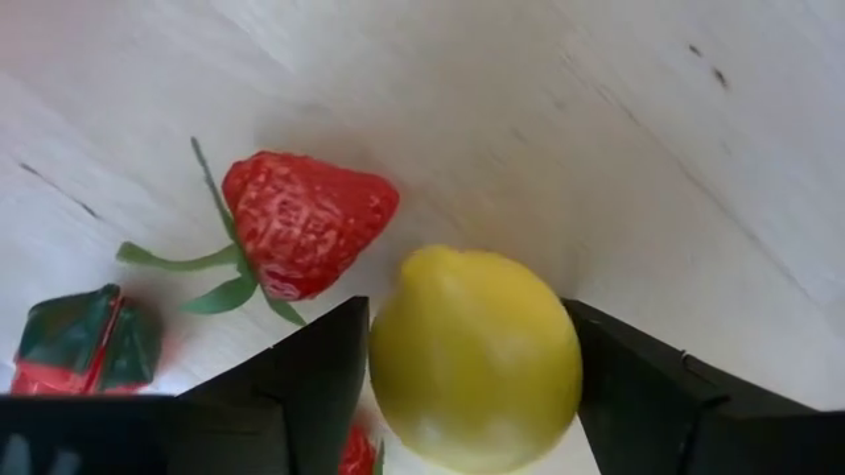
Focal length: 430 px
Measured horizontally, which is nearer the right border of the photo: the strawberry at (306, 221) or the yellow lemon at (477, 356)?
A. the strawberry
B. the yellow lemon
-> B
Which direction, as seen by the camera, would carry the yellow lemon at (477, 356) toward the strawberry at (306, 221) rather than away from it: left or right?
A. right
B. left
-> B
